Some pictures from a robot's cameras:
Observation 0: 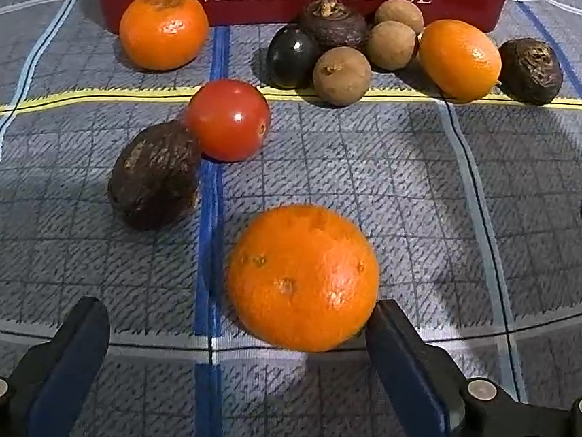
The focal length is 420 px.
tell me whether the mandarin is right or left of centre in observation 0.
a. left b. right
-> a
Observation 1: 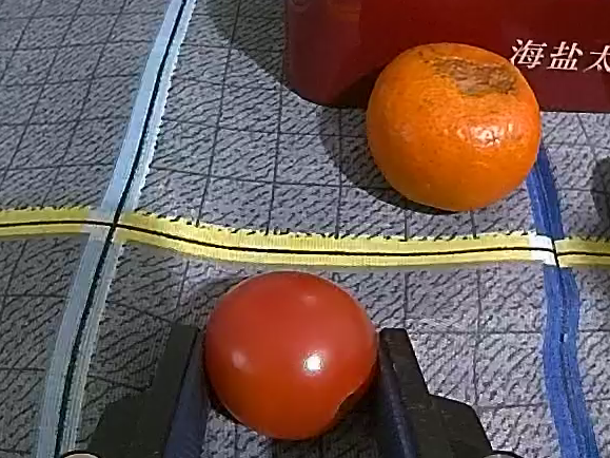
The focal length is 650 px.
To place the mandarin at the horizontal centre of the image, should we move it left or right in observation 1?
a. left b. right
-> a
